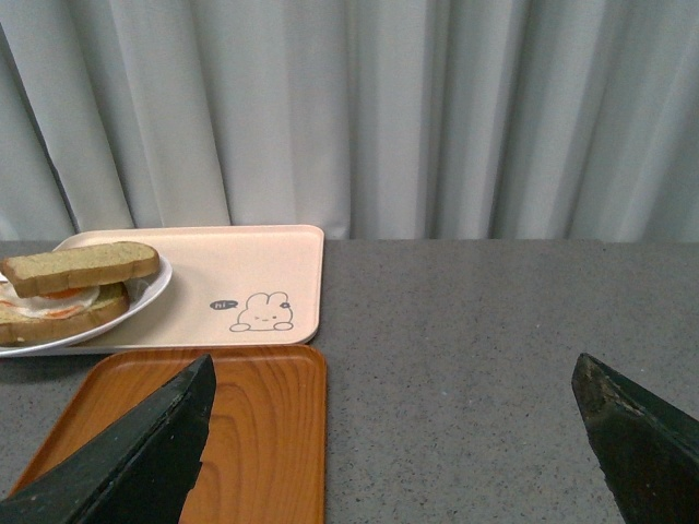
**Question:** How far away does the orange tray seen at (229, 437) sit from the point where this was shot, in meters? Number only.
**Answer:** 0.35

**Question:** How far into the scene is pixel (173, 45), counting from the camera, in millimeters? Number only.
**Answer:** 505

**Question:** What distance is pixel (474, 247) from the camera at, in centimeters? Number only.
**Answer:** 62

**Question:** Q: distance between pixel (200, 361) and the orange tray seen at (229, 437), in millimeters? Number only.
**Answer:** 289

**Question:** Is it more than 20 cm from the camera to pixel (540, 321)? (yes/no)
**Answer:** yes

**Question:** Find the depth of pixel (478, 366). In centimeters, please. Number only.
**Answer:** 42

